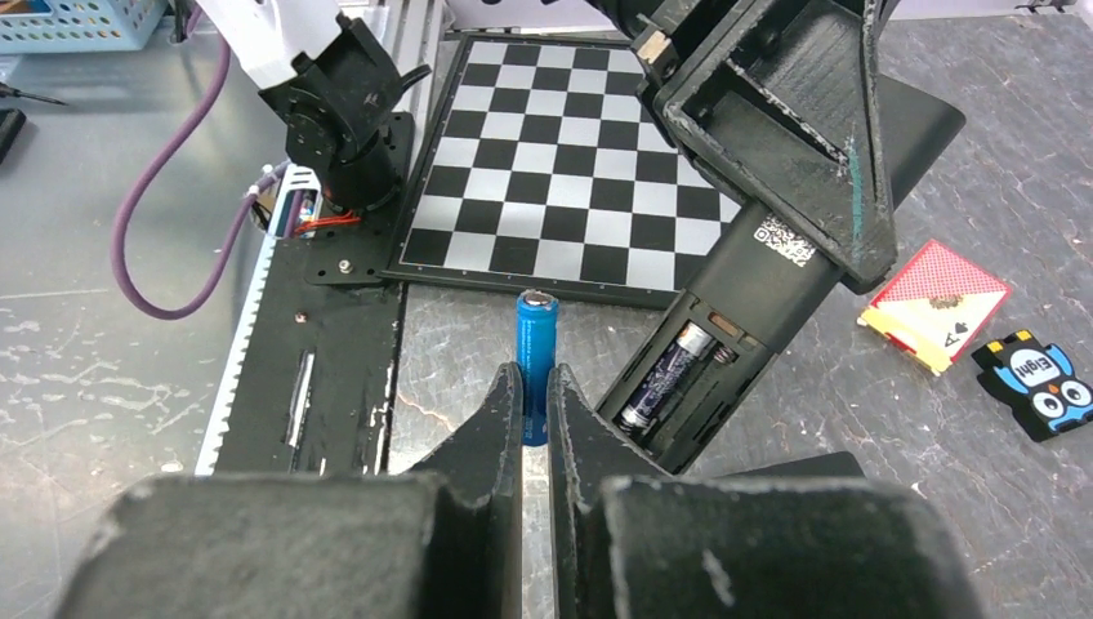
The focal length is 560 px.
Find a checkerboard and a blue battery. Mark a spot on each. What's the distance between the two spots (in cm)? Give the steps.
Checkerboard: pixel (560, 205), depth ~ 46.1 cm
Blue battery: pixel (536, 306), depth ~ 13.7 cm
Offset in the image plane ~ 8.7 cm
Depth offset = 46.1 - 13.7 = 32.4 cm
Straight-line distance = sqrt(offset in the image plane**2 + depth offset**2) = sqrt(8.7**2 + 32.4**2) = 33.5 cm
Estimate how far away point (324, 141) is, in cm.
38.4
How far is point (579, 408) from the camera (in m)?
0.110
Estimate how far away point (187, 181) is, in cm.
51.6
